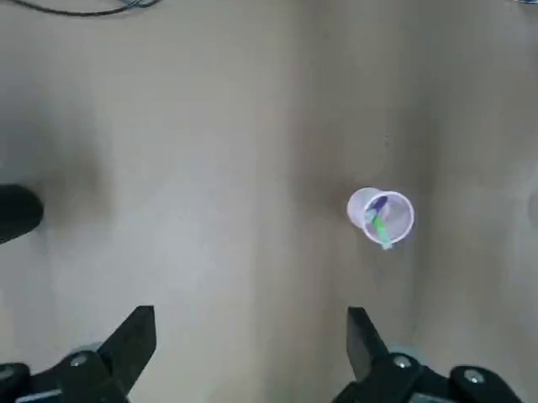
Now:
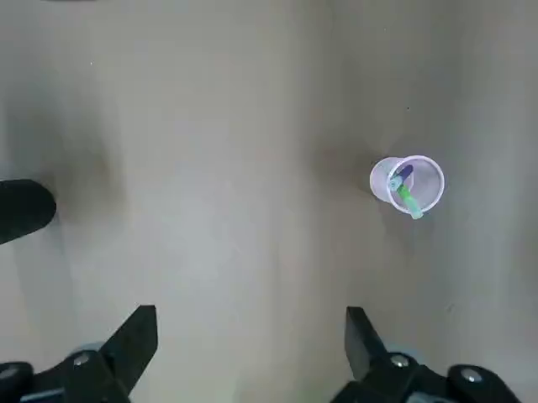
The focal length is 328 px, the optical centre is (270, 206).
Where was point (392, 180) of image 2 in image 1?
[366, 214]
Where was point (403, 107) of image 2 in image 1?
[382, 142]
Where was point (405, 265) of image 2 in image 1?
[374, 289]
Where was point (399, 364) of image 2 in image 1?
on the gripper
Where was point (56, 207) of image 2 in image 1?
[44, 212]
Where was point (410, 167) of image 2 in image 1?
[385, 200]
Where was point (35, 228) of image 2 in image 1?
[21, 233]
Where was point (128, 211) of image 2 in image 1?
[114, 220]
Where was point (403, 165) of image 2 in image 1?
[378, 198]
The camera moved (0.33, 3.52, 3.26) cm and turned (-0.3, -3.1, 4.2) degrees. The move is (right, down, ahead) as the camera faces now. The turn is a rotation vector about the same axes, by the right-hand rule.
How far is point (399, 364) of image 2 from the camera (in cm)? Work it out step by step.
Same point in image 1: it moves with the camera, so can't triangulate
Depth by eye ≈ 9.4 cm
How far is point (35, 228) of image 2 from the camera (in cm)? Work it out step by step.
Same point in image 1: (21, 233)
Lens distortion: small
With the camera's turn undone = (21, 233) rotated by (0.3, 3.1, -4.2) degrees = (50, 247)
Parallax in y = 247 − 228 = 19 px
Pixels from centre = 247 − 206 = 41 px
Depth = (focal length × move down − pixels from centre × move ahead) / parallax = (328 × 3.52 − 41 × 3.26) / 19 = (1154.56 − 133.66) / 19 = 1020.9 / 19 = 53.7 cm
